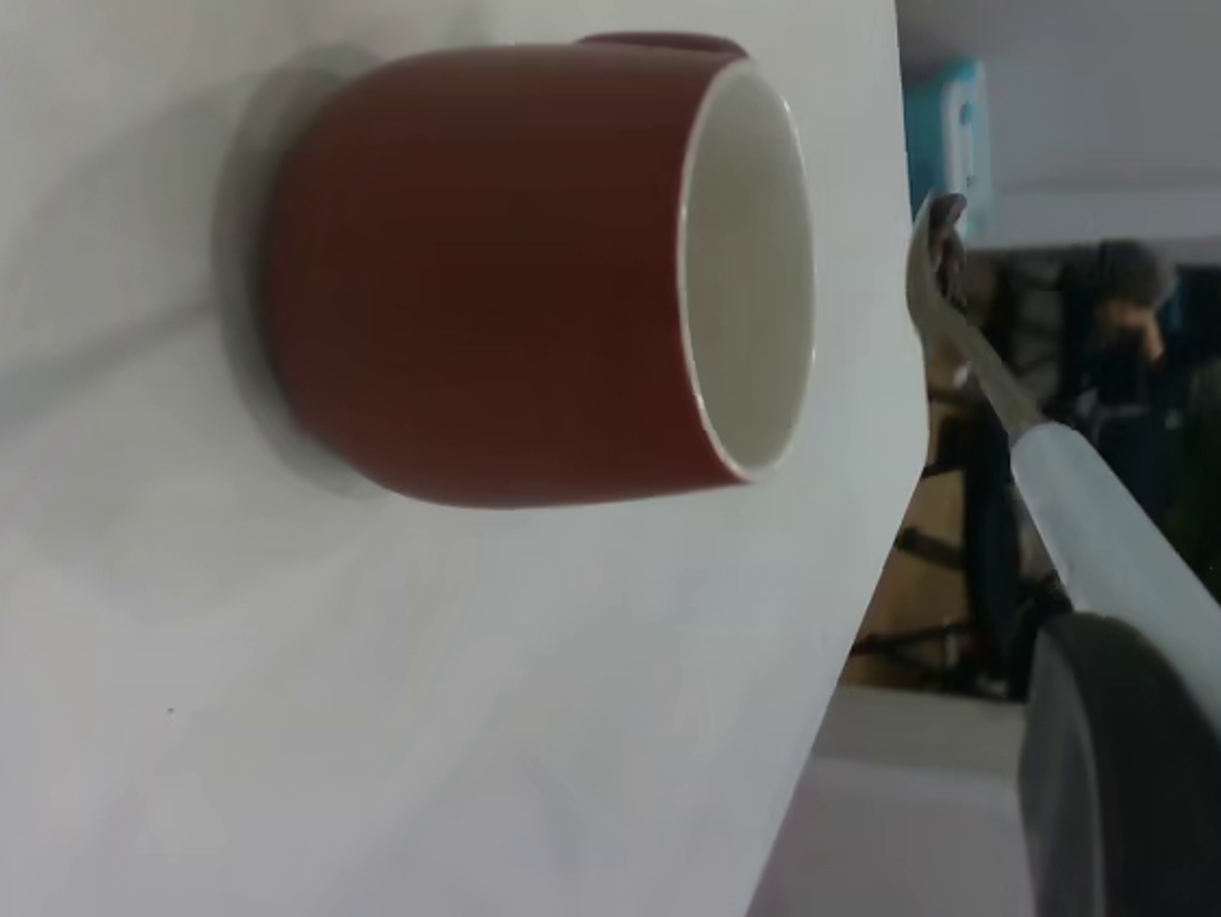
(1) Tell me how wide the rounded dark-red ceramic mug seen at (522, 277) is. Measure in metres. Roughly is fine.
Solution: Probably around 0.11 m.
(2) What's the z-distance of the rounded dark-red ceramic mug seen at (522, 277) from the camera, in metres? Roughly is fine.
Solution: Depth: 0.22 m.
